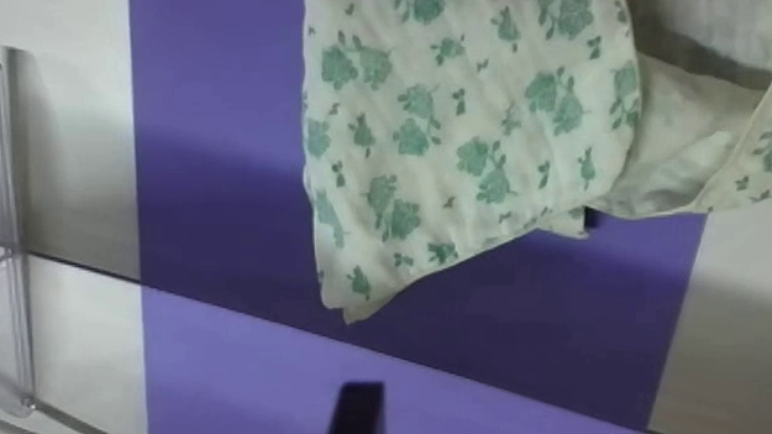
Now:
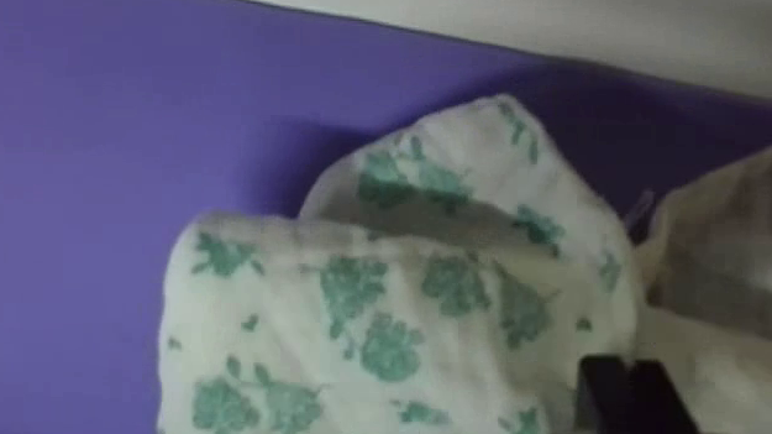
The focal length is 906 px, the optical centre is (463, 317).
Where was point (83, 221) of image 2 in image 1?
out of view
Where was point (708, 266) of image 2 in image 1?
[635, 22]
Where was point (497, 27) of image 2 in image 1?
out of view
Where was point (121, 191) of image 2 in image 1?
out of view
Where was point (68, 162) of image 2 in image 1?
out of view
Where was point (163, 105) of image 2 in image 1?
out of view
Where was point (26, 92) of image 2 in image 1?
out of view
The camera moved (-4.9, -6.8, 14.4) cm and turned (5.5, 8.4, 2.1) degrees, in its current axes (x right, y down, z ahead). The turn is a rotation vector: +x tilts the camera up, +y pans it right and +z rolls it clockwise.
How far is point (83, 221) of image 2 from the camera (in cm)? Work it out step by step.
In image 1: out of view, so can't triangulate
Depth by eye ~ 22.6 cm
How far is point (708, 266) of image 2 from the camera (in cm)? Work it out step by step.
In image 1: (635, 22)
Lens distortion: small
With the camera's turn undone = (635, 22) rotated by (-5.5, -8.4, -2.1) degrees = (489, 116)
Shift in x = 489 - 708 = -219 px
Pixels from centre = 489 - 463 = 26 px
Depth = (focal length * move right - pixels from centre * move ahead) / shift = (906 * (-4.9) - 26 * 14.4) / (-219) = (-4439.4 - 374.4) / (-219) = -4813.8 / (-219) = 22.0 cm
